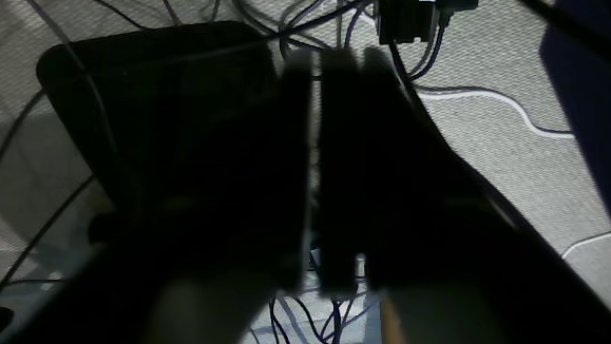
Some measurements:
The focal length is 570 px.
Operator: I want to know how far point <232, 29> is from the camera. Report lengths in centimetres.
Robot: Its depth is about 61.5 cm.
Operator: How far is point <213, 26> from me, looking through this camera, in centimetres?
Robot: Looks like 61.3 cm.
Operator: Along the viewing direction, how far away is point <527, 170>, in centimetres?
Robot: It's 85.1 cm away.
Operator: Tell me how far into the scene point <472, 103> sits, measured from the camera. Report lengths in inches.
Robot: About 29.9 in.
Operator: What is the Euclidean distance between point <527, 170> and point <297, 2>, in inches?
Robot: Approximately 18.3 in.
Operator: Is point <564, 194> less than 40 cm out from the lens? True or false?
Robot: false
